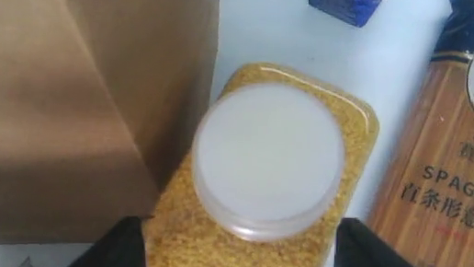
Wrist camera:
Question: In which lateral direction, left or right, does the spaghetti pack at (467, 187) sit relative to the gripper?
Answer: right

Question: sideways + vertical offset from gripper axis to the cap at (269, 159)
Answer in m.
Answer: 0.007 m right, 0.023 m up

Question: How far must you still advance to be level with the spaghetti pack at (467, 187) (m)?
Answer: about 0.111 m

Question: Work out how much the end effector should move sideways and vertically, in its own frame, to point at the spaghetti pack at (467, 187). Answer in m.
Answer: 0.118 m right, 0.040 m down

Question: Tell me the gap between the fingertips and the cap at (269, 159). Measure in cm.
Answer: about 2.5 cm

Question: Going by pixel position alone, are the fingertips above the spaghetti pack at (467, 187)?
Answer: no

